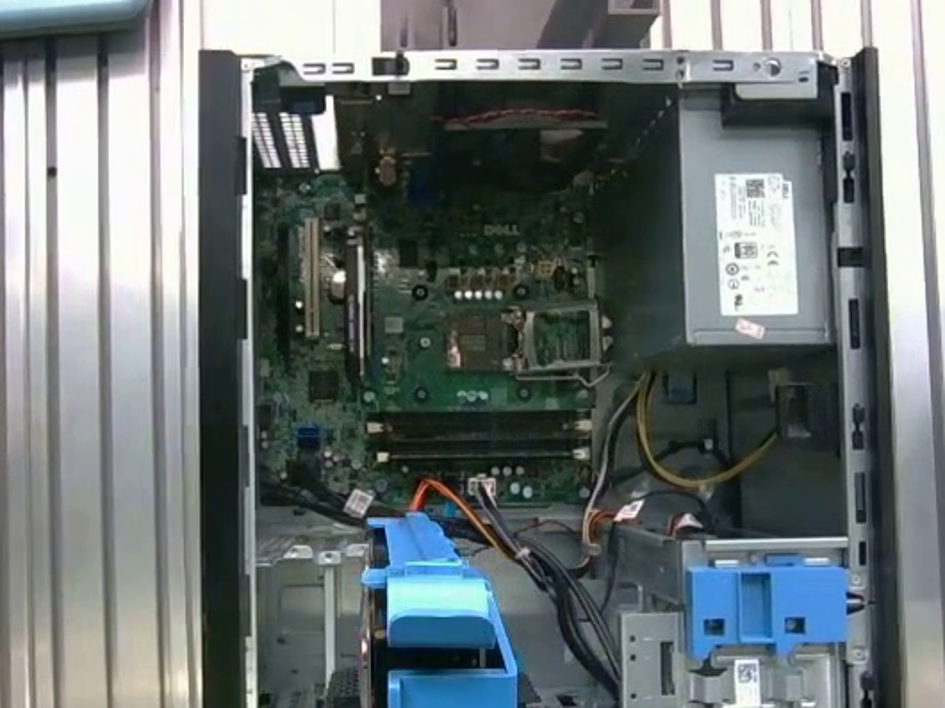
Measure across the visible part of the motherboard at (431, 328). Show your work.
Physical size: about 20.1 cm
Edge pixels: (431, 202), (431, 475)
Size in the image = 475 - 202 = 273 px
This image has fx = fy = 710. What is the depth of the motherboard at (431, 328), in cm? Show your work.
Depth = focal length * physical size / size in the image = 710 * 20.1 / 273 = 52.3 cm
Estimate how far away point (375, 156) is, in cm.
49.1
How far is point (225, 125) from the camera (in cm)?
36.3
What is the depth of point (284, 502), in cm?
48.4
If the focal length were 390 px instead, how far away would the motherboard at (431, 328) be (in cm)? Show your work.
Depth = focal length * physical size / size in the image = 390 * 20.1 / 273 = 28.7 cm
